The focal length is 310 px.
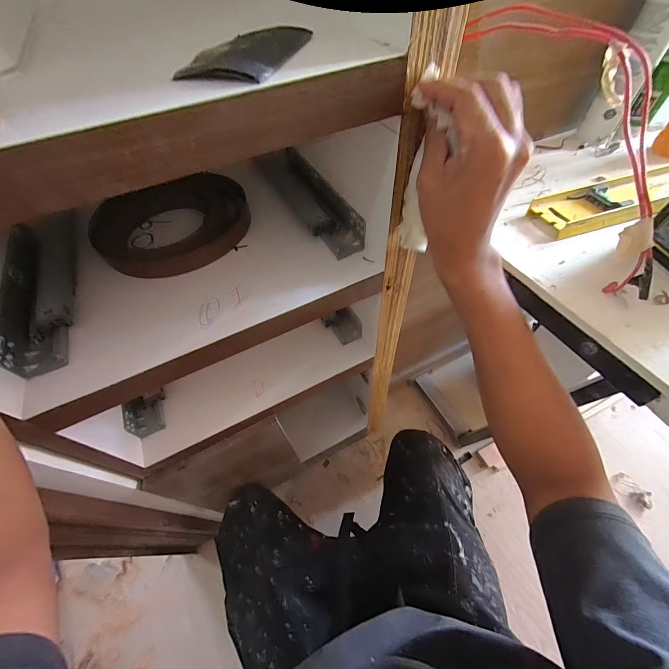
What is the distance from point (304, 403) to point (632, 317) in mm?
761

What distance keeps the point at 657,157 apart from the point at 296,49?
1.738ft

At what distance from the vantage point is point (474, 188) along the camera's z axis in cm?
23.2

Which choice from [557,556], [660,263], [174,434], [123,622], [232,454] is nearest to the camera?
[557,556]

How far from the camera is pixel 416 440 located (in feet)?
2.199

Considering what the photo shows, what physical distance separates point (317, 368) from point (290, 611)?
0.399m

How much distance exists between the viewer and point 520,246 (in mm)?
329

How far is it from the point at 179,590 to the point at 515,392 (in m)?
0.974

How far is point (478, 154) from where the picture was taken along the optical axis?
21.7 cm

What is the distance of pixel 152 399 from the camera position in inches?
20.80

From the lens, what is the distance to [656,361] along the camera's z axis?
239mm

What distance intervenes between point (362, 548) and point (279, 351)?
393 millimetres

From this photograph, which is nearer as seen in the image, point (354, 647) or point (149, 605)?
point (354, 647)

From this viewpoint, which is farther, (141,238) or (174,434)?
(174,434)

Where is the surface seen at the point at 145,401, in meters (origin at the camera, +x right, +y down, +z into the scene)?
(-0.329, 0.117, 0.530)

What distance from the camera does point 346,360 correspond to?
57.7 cm

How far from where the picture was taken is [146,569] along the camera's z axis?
2.650ft

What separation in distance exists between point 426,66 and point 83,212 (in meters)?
0.536

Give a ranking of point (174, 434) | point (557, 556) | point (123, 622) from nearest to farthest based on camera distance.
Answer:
point (557, 556)
point (174, 434)
point (123, 622)

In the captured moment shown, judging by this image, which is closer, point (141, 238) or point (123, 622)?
point (141, 238)

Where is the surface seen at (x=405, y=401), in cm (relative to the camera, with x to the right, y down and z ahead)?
(24.2, 23.0, 104.4)

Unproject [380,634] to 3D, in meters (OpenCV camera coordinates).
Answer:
(0.058, 0.378, 0.384)

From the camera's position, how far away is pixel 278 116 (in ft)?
0.709
